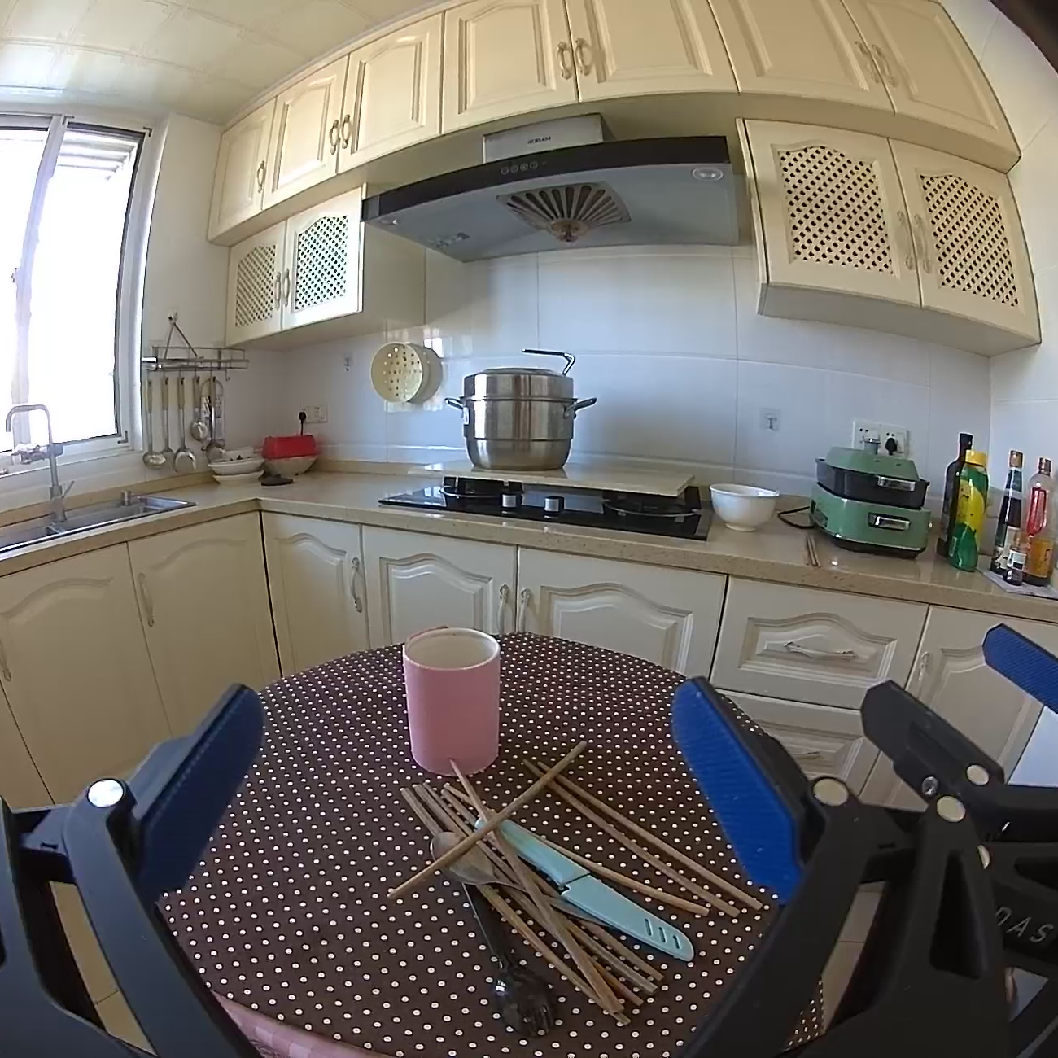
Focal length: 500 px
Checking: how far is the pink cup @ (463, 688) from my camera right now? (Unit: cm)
39.2 cm
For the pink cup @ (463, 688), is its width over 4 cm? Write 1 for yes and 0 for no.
1
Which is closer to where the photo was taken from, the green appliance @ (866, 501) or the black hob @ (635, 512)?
the green appliance
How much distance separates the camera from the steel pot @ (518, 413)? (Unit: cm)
116.7 cm
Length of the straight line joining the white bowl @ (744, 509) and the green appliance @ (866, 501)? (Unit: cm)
26.7 cm
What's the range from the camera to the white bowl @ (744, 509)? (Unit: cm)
90.9 cm
